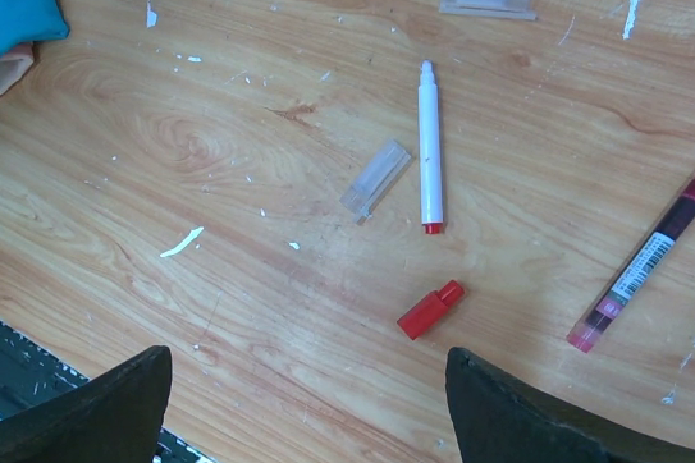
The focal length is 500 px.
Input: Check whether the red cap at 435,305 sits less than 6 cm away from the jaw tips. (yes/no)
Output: no
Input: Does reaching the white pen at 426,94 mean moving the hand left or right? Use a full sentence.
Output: To grasp the white pen, the jaws have to slide right.
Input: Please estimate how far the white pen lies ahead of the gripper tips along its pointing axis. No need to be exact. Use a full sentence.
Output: In the gripper's forward direction, the gap from the tips to the white pen measures 14 cm.
